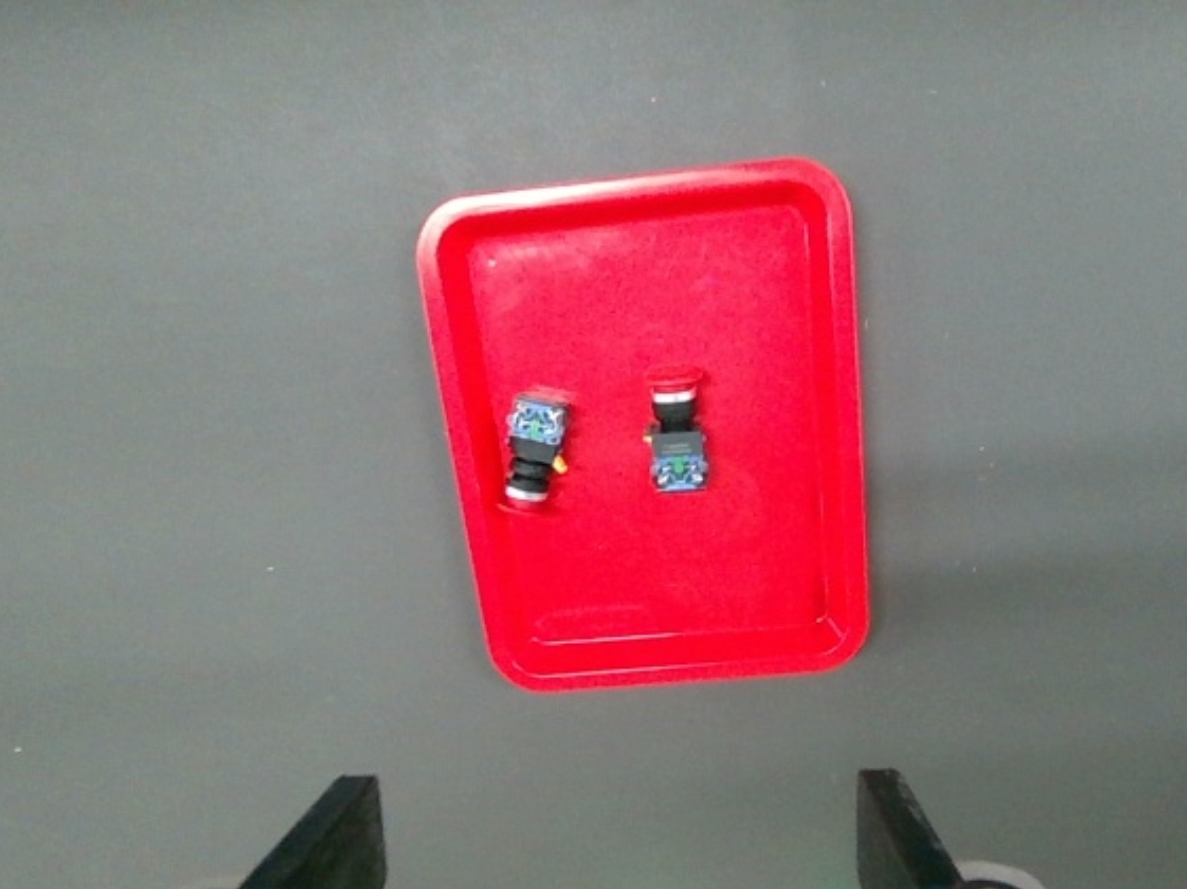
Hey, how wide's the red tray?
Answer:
Maybe 26.6 centimetres.
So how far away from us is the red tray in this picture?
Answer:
Looks like 53.0 centimetres.
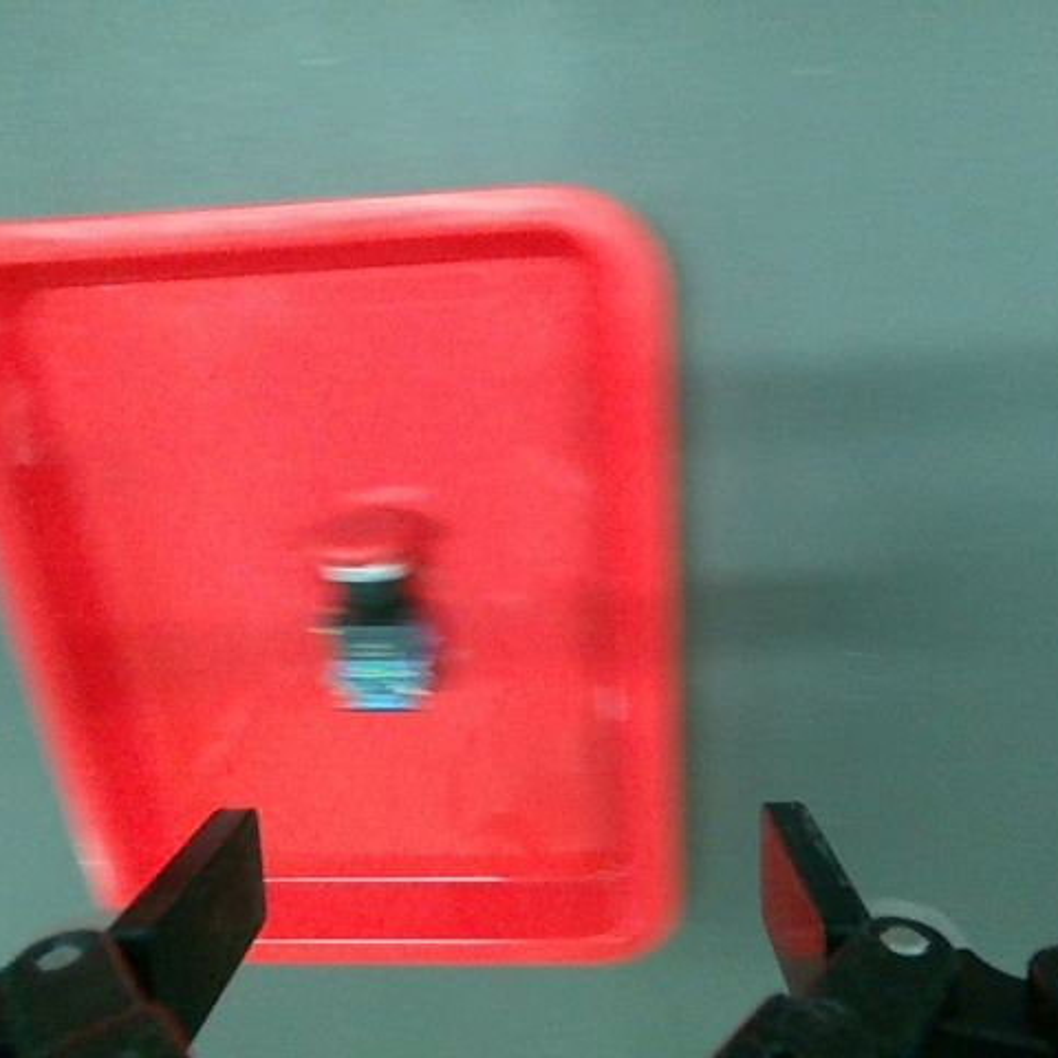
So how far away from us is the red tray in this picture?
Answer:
Looks like 33.5 centimetres.
